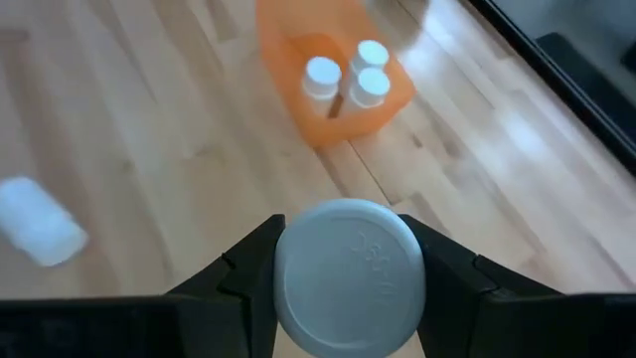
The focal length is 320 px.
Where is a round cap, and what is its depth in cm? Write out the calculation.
Position in the image: (350, 286)
Opposite edges: (274, 277), (423, 277)
Size in the image = 423 − 274 = 149 px
Physical size ≈ 3.7 cm
Distance from the camera = focal length × physical size / size in the image = 320 × 3.7 / 149 = 7.9 cm
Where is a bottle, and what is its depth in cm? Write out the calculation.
Position in the image: (370, 89)
Opposite edges: (357, 110), (381, 70)
Size in the image = √((381 − 357)² + (110 − 70)²) = 47 px
Physical size ≈ 4.9 cm
Distance from the camera = focal length × physical size / size in the image = 320 × 4.9 / 47 = 33.4 cm
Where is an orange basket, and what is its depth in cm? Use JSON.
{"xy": [308, 28], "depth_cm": 45.2}
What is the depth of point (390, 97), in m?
0.349
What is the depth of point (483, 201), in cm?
39.0
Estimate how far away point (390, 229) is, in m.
0.081
